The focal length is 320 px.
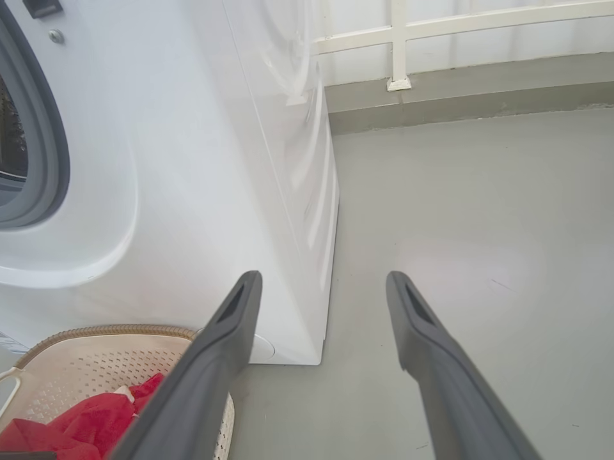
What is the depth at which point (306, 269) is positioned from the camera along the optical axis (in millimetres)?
357

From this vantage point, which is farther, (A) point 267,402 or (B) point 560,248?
(B) point 560,248

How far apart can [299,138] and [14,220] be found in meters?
0.31

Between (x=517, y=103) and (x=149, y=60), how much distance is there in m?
0.99

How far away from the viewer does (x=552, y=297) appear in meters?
0.44

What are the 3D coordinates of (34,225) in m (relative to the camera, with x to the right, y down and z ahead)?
(-0.282, -0.005, 0.320)

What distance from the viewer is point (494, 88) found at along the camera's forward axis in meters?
0.85

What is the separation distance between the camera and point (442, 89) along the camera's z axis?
2.952 ft

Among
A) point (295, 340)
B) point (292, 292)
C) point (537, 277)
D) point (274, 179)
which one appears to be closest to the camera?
point (274, 179)

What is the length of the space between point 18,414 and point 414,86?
112.2 cm

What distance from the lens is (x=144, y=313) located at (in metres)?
0.37

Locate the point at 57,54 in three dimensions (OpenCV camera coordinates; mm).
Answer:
(-158, -111, 193)

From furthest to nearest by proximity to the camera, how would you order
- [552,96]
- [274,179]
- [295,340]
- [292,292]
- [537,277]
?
[552,96] > [537,277] > [295,340] > [292,292] > [274,179]

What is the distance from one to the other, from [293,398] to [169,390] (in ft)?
1.33

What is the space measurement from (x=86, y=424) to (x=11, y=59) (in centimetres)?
37.0

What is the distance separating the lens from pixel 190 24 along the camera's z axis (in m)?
0.16

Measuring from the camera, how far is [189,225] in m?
0.26

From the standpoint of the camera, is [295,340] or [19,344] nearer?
[295,340]

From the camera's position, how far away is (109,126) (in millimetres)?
222

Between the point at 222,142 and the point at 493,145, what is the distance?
2.564 feet

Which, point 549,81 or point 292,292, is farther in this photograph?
point 549,81

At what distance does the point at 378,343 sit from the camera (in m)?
0.45

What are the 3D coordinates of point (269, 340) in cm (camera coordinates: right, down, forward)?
(-4.4, 13.3, 37.0)
